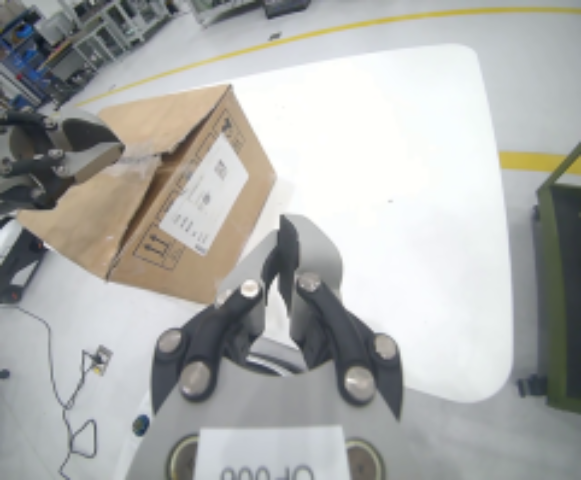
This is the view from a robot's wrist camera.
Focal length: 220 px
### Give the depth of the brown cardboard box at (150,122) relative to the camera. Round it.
0.27 meters.

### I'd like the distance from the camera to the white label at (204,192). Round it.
0.25 meters.

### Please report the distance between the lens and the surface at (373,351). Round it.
0.07 meters.

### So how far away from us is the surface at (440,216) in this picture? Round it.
0.26 meters.

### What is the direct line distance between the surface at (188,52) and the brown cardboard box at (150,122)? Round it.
3.43 meters.

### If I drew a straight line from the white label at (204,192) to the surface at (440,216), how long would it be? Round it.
0.29 meters.

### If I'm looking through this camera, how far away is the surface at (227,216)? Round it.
0.29 meters.

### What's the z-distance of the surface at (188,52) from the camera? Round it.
2.71 meters.

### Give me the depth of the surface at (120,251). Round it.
0.19 meters.

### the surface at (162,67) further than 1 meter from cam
Yes.

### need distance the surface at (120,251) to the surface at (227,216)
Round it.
0.13 meters.

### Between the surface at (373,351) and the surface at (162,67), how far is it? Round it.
3.83 meters.

